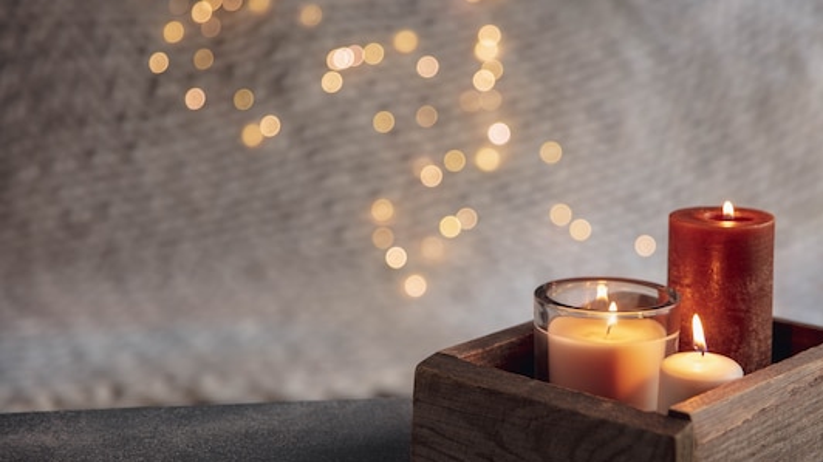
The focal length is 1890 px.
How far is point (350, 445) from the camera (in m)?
1.261
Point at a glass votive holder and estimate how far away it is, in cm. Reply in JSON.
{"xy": [605, 336], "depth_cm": 118.3}
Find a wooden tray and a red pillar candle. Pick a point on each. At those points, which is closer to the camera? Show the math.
Wooden tray: pixel (638, 445), depth ≈ 109.6 cm
Red pillar candle: pixel (726, 278), depth ≈ 122.3 cm
Compare the depths: 109.6 < 122.3
Closer to the camera: wooden tray
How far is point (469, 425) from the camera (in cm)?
116.7
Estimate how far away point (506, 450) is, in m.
1.152
